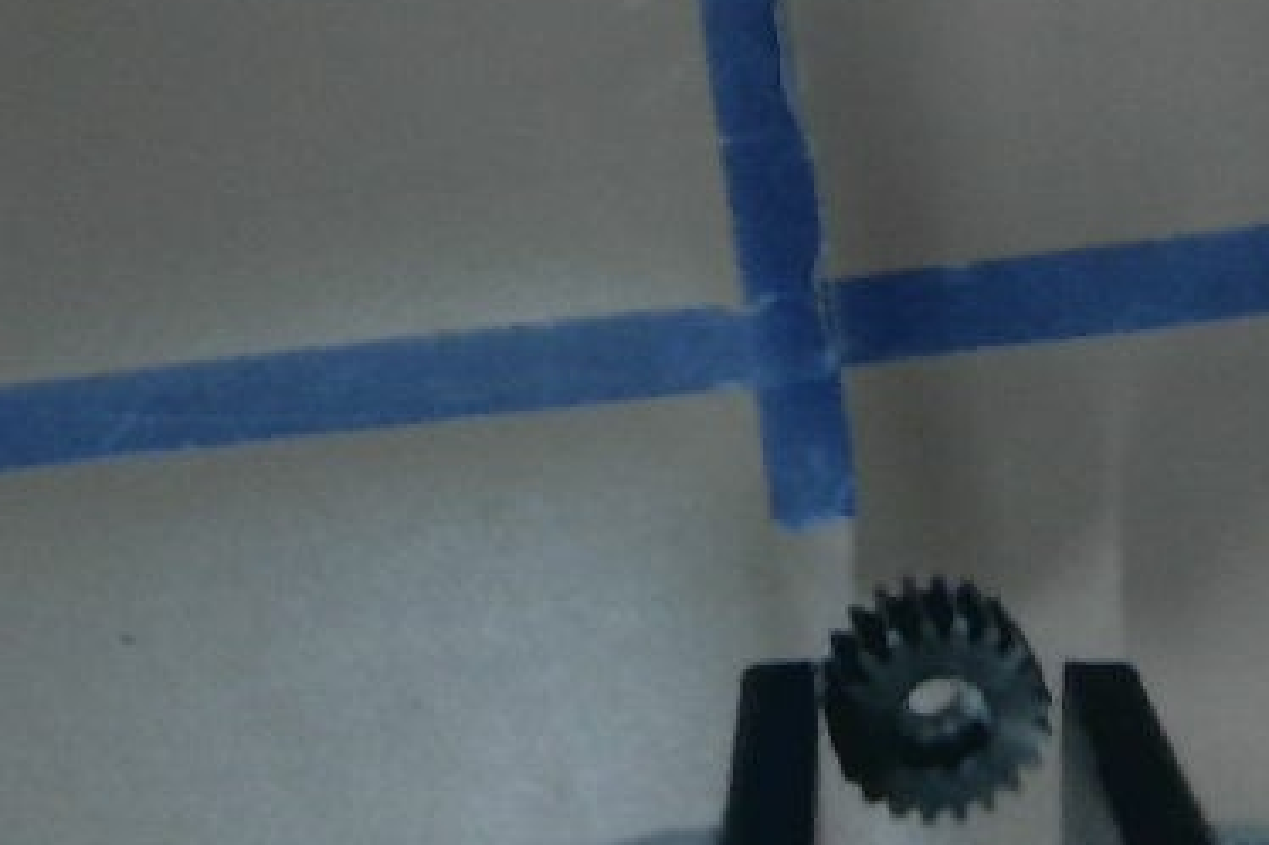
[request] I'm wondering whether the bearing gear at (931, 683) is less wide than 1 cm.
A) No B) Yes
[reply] A) No
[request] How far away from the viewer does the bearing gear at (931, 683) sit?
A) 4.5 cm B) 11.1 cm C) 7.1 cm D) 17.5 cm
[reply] D) 17.5 cm
